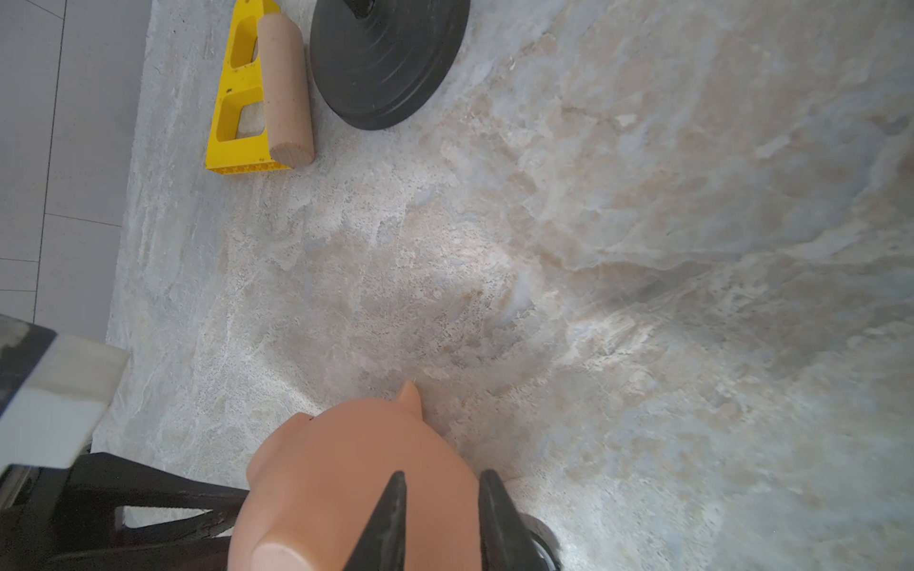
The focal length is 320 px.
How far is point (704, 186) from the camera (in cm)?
13.8
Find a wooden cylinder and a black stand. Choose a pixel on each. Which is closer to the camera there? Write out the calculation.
Wooden cylinder: at (281, 46), depth: about 23.0 cm
Black stand: at (385, 46), depth: about 19.5 cm
Compare the depths: 19.5 < 23.0
Answer: black stand
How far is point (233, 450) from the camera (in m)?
0.295
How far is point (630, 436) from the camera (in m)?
0.150
